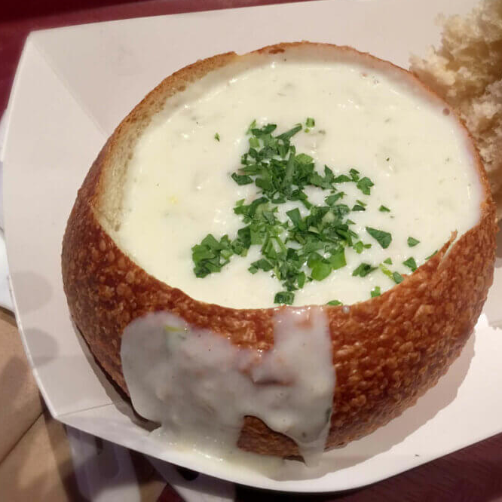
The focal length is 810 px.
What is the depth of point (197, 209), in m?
0.27
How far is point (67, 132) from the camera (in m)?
0.33
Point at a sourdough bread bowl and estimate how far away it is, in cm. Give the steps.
Position in the image: (352, 330)
Edge pixels: (74, 212), (479, 314)
Apparent span = √((479 − 74)² + (314 − 212)²) = 418 px
True span ≈ 13.5 cm
Distance = focal length × true span / apparent span = 810 × 13.5 / 418 = 26.2 cm
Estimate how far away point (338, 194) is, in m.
0.28
